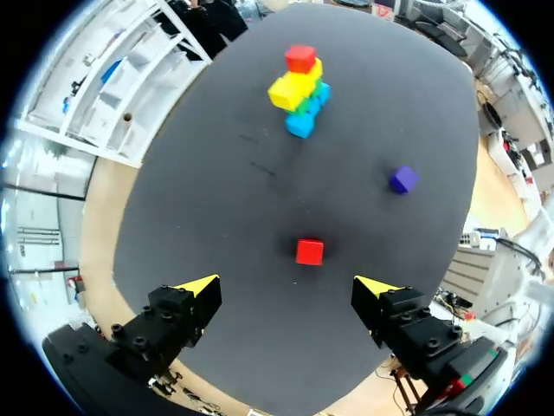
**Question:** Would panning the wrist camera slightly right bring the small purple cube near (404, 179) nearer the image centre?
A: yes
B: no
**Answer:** A: yes

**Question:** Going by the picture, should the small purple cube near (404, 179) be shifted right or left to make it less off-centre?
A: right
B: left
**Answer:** B: left

